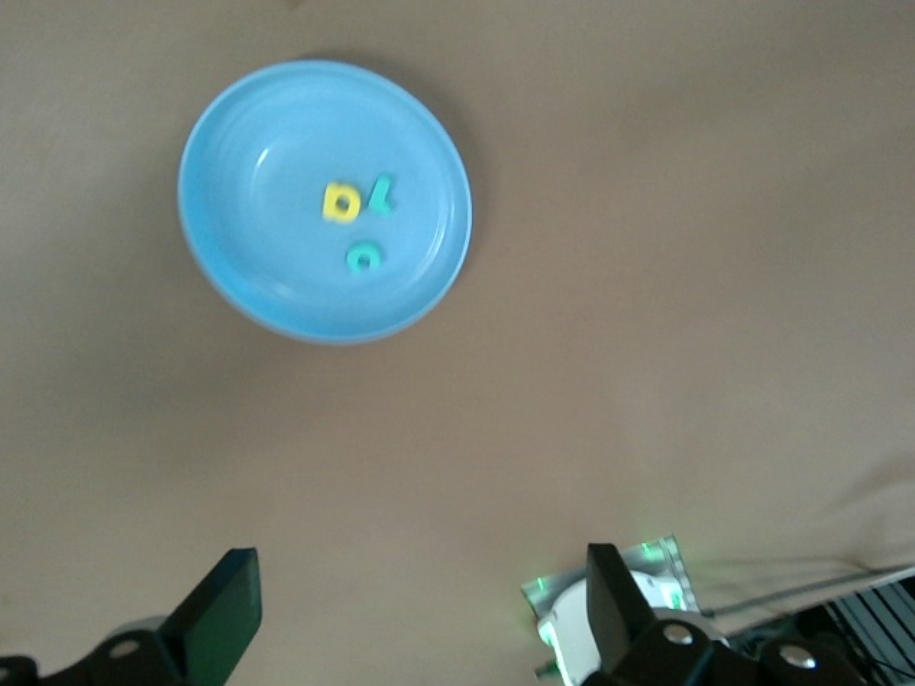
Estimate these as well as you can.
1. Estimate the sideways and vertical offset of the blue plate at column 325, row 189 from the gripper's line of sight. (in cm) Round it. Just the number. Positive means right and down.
(-9, -15)
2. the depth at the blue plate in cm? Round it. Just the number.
39
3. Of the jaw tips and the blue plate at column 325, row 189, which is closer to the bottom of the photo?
the jaw tips
